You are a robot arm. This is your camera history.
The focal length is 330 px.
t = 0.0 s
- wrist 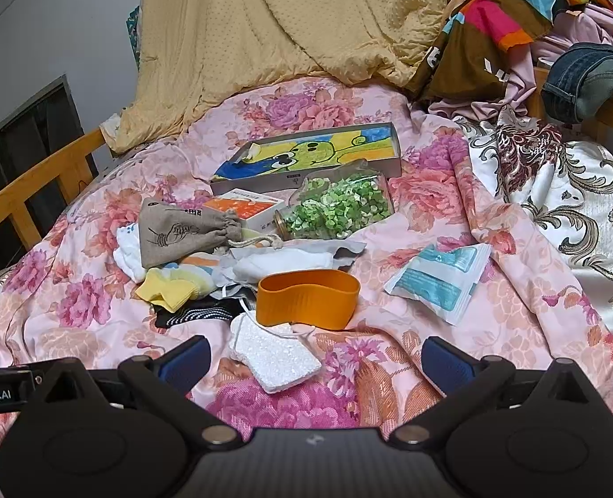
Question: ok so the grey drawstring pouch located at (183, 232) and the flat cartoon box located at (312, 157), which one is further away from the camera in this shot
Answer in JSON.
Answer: {"estimate": "flat cartoon box"}

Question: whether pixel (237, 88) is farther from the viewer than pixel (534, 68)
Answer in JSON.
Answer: {"estimate": true}

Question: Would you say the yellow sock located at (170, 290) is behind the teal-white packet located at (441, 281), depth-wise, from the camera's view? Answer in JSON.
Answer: {"estimate": true}

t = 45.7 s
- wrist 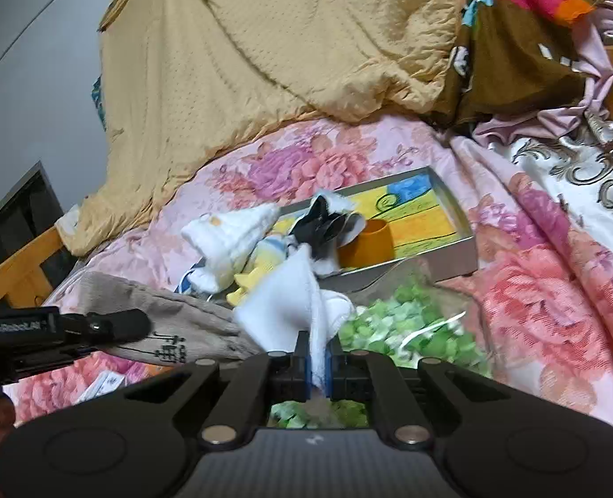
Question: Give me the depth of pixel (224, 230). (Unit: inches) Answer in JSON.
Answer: {"estimate_in": 14.6}

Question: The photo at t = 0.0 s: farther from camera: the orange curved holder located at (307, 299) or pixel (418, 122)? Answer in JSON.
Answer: {"estimate": "pixel (418, 122)"}

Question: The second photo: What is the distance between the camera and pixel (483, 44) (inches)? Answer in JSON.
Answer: {"estimate_in": 15.1}

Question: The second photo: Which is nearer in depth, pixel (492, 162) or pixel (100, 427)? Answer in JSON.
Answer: {"estimate": "pixel (100, 427)"}

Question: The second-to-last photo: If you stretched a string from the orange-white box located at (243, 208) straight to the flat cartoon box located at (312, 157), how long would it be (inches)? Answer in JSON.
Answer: {"estimate_in": 10.7}

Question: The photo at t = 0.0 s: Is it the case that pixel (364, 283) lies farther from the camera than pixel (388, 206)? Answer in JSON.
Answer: {"estimate": false}

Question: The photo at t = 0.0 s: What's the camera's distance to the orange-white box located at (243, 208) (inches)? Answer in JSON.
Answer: {"estimate_in": 19.4}

